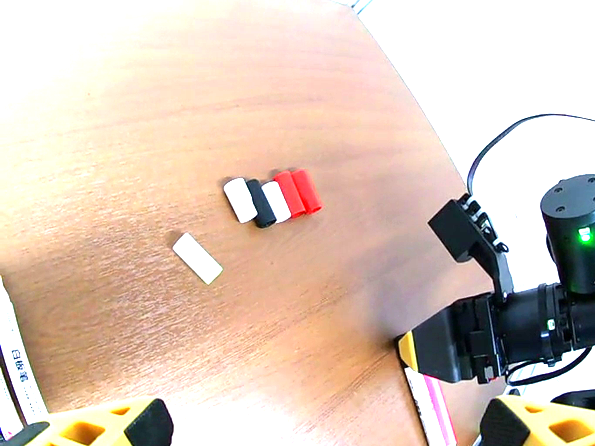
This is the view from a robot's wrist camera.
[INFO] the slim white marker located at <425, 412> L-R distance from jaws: Right by 8.6 centimeters.
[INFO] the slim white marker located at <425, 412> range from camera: 30.8 centimeters.
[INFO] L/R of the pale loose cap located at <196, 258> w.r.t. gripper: Left.
